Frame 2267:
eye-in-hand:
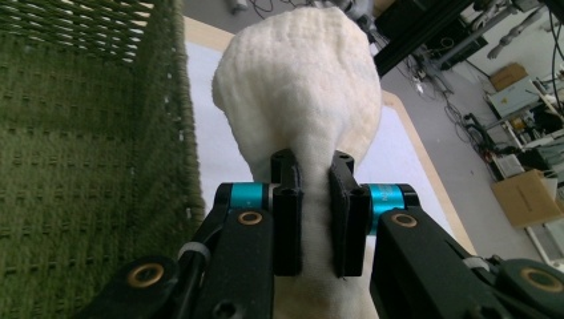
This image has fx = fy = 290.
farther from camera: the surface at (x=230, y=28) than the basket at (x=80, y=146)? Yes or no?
yes
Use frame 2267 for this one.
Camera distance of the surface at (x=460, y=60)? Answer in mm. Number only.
3431
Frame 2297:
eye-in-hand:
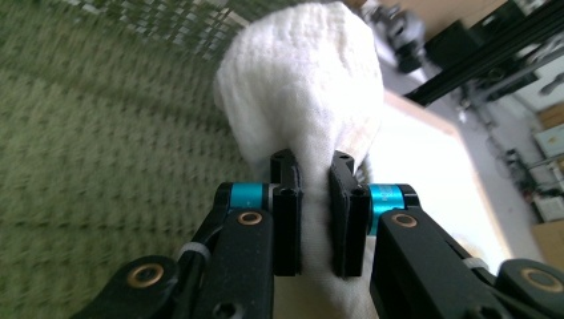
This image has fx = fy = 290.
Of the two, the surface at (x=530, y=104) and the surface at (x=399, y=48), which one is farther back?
surface at (x=530, y=104)
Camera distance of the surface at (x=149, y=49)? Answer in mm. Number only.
275
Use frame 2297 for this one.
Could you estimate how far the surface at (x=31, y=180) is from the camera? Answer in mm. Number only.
182
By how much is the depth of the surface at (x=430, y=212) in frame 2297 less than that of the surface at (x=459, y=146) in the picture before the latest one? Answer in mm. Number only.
2237
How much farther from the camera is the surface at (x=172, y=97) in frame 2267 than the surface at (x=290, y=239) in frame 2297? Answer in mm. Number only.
95
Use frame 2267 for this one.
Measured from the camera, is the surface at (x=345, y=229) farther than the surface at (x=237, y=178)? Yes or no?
no
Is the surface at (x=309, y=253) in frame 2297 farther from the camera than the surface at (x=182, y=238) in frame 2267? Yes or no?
no
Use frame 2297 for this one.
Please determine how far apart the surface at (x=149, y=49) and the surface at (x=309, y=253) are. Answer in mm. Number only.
267
